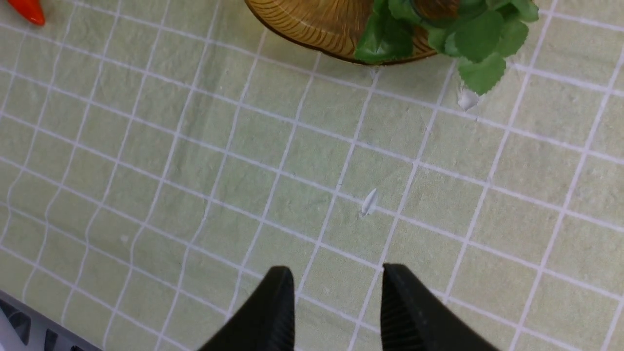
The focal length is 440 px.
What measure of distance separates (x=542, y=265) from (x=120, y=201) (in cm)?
33.2

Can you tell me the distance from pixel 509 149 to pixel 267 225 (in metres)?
0.18

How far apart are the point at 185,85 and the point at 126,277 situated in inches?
6.72

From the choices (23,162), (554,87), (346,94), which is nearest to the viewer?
(554,87)

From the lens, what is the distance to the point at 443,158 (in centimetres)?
30.6

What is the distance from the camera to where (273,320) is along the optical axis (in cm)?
8.8

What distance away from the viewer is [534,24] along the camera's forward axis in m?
0.29

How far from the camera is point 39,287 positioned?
1.328 ft

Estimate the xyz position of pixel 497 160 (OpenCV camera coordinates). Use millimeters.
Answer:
(118, -15, 296)

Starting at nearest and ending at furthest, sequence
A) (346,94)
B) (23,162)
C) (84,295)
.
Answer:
(346,94)
(84,295)
(23,162)

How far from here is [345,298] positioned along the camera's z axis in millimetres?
321

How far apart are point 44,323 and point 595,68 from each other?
48.5cm

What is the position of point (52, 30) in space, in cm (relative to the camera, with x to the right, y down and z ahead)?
(-25.2, -14.3, 41.6)

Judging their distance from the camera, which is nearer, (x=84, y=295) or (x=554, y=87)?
(x=554, y=87)

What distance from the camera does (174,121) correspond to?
0.37 meters

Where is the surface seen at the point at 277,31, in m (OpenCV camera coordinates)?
(-0.030, -0.104, 0.305)

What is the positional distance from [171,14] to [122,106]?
89mm

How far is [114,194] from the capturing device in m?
0.39

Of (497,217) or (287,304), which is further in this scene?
(497,217)

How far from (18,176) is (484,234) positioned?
1.367 ft

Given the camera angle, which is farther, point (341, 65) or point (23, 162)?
point (23, 162)

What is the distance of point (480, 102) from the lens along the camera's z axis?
301 mm

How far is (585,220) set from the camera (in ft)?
0.92
